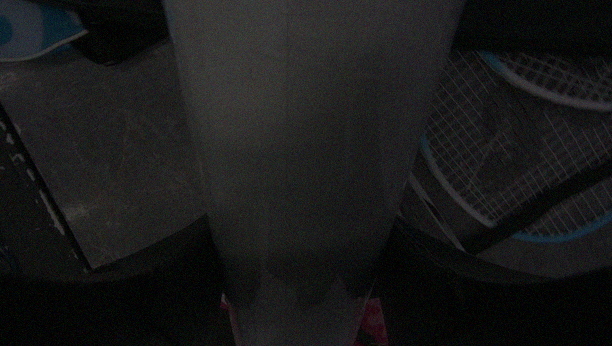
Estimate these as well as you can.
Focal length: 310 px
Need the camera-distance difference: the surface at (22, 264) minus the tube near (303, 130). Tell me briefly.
Close to 24.1 cm.
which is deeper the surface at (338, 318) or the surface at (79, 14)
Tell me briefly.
My answer is the surface at (79, 14).
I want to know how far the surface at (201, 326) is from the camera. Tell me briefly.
About 10.1 cm from the camera.
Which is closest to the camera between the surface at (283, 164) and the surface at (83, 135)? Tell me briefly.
It looks like the surface at (283, 164) is nearer.
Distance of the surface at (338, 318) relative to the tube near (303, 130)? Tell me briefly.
8.4 cm or so.
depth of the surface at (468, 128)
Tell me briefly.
Roughly 26.8 cm.
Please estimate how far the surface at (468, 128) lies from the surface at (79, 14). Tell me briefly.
30.9 cm or so.
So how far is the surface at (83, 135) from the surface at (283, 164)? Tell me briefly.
I get 28.1 cm.
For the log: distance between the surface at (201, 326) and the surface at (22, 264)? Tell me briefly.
My estimate is 31.5 cm.
